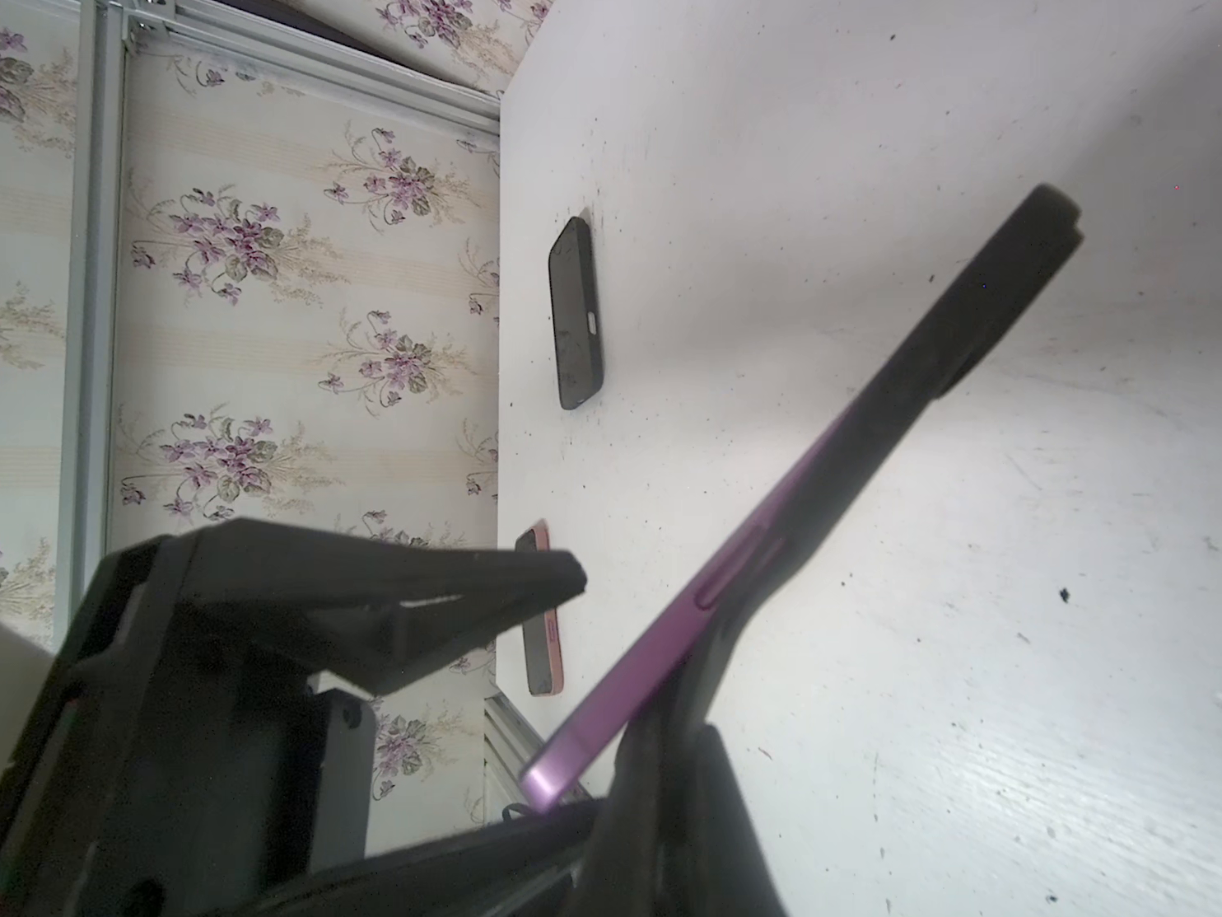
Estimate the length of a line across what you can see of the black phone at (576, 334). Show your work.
Real size ~ 15.4 cm
Opposite edges: (567, 221), (582, 403)
Size in the image = sqrt((582 - 567)**2 + (403 - 221)**2) = 183 px
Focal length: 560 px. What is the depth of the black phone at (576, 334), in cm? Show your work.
Distance = focal length * real size / size in the image = 560 * 15.4 / 183 = 47.1 cm
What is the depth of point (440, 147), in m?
0.74
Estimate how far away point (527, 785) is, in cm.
8.9
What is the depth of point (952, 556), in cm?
20.6
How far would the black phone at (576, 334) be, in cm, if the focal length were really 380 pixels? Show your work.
Distance = focal length * real size / size in the image = 380 * 15.4 / 183 = 32.0 cm
